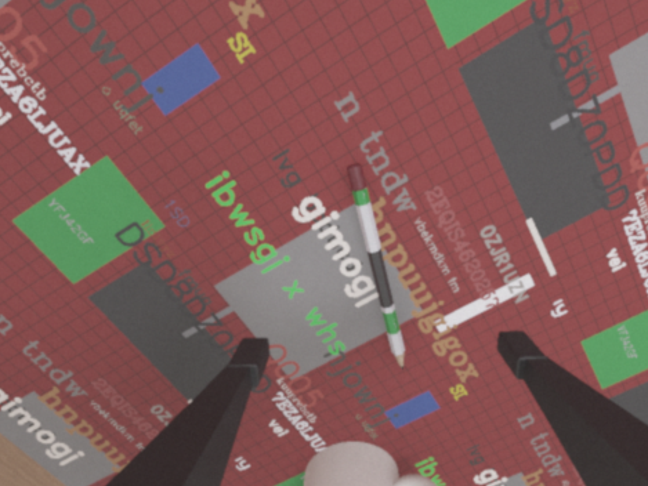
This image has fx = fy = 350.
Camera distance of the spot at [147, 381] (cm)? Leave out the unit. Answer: 27.0
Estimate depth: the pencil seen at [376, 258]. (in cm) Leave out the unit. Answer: 21.7
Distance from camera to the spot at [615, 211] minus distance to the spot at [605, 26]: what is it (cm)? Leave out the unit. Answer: 3.4
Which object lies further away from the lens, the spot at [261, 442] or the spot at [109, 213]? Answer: spot at [261, 442]
